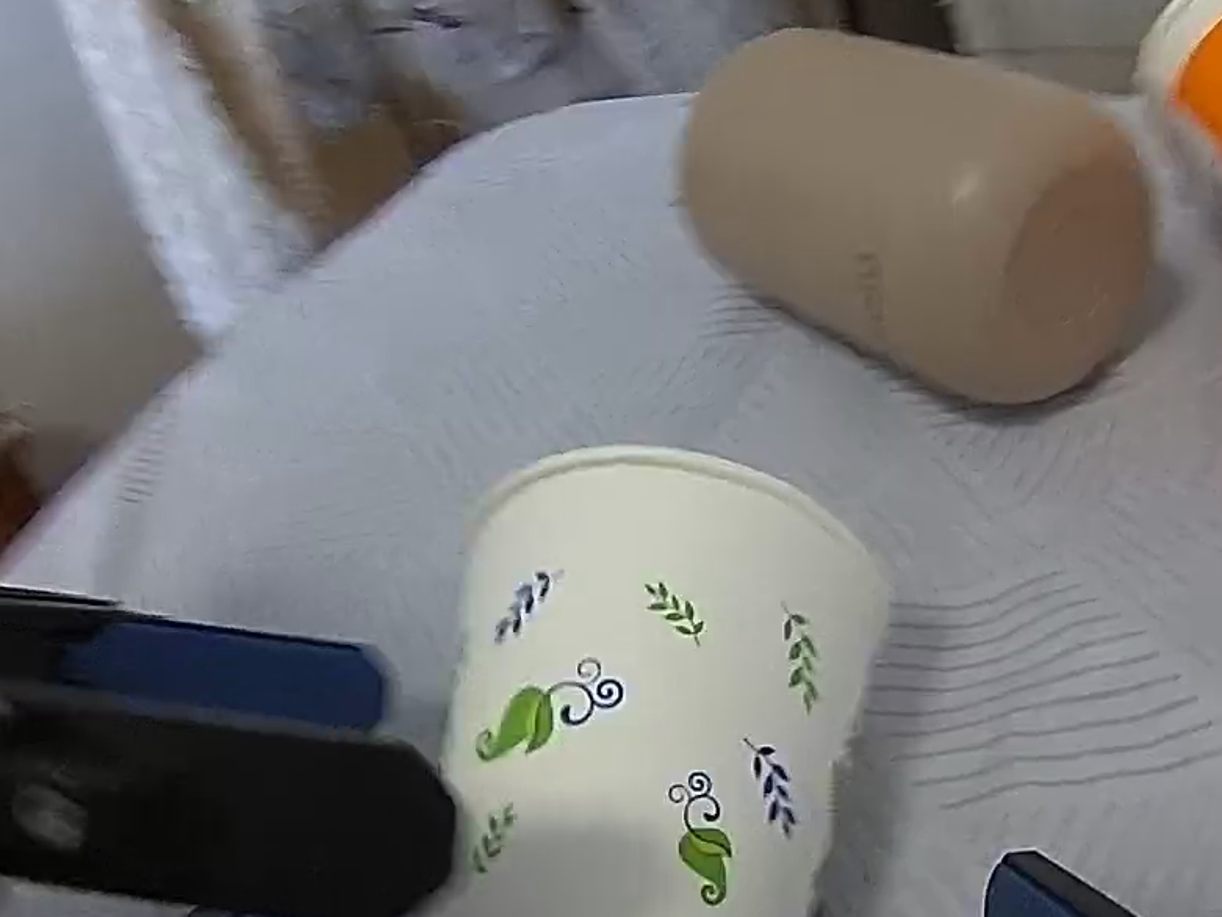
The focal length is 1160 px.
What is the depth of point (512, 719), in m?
0.153
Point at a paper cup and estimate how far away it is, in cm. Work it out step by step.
Location: (664, 755)
Opposite edges: (447, 713), (832, 806)
Size in the image = sqrt((832 - 447)^2 + (806 - 713)^2) = 396 px
Physical size ≈ 5.5 cm
Depth = focal length * physical size / size in the image = 1160 * 5.5 / 396 = 16.1 cm
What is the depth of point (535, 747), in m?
0.151
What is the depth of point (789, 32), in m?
0.273
